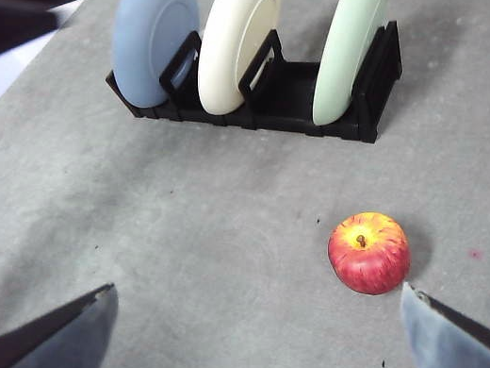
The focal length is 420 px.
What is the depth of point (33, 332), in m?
0.09
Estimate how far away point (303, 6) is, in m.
0.70
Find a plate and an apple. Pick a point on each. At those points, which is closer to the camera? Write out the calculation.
Plate: pixel (155, 20), depth: about 53.4 cm
Apple: pixel (368, 251), depth: about 36.8 cm
Depths: 36.8 < 53.4
Closer to the camera: apple
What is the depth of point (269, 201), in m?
0.51
